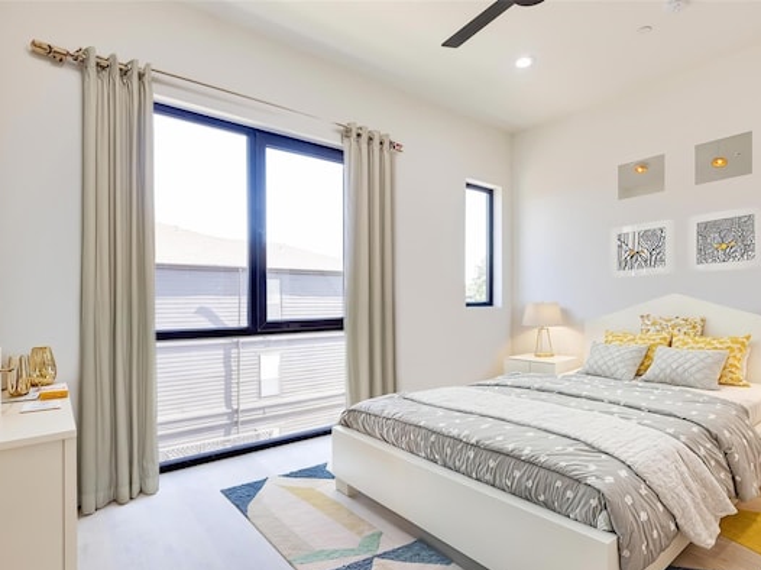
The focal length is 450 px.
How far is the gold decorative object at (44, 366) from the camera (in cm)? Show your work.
Edge pixels: (42, 345), (42, 386)
Actual size ≈ 18.3 cm
Size in the image = 386 - 345 = 41 px
Distance from the camera = focal length · actual size / size in the image = 450 · 18.3 / 41 = 200.9 cm
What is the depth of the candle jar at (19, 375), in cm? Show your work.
Edge pixels: (14, 356), (19, 397)
Actual size ≈ 16.7 cm
Size in the image = √((19 - 14)² + (397 - 356)²) = 41 px
Distance from the camera = focal length · actual size / size in the image = 450 · 16.7 / 41 = 183.3 cm
